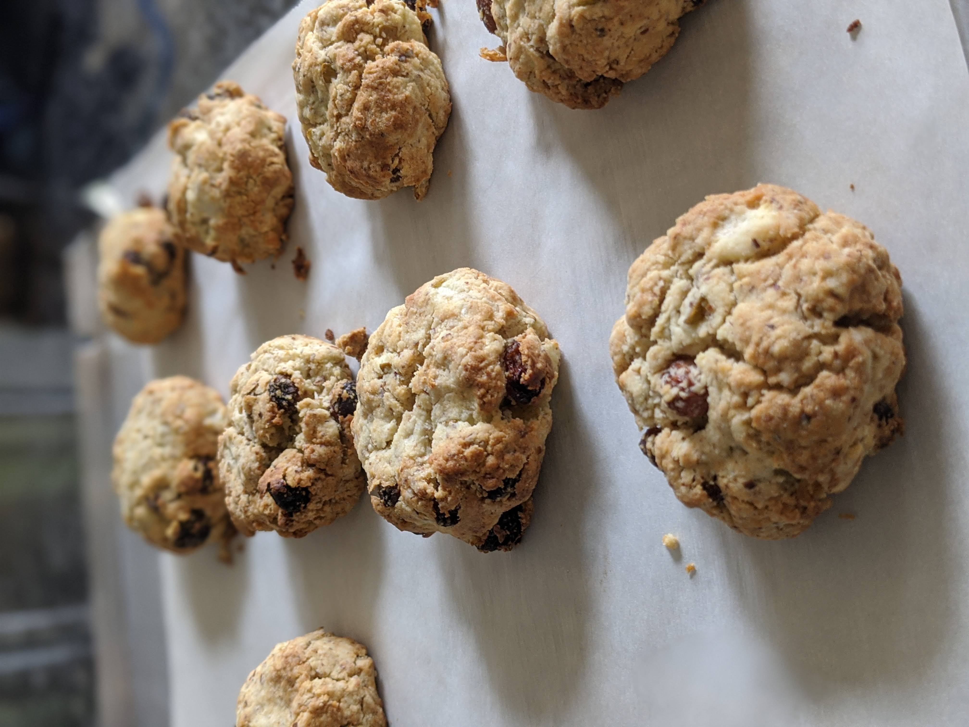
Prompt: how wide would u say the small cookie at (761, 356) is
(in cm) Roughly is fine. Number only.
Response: 5

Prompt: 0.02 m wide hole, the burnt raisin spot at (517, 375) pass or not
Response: yes

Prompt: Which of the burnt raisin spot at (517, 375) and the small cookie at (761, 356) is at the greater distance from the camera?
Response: burnt raisin spot

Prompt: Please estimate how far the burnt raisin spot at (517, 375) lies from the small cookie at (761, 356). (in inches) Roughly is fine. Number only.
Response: 2

